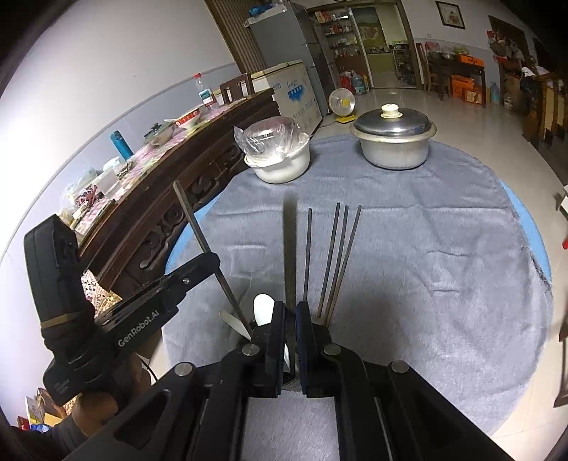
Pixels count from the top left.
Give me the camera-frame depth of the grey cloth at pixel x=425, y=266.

288 mm

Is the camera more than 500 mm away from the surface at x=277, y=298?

no

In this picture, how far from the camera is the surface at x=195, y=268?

163 mm

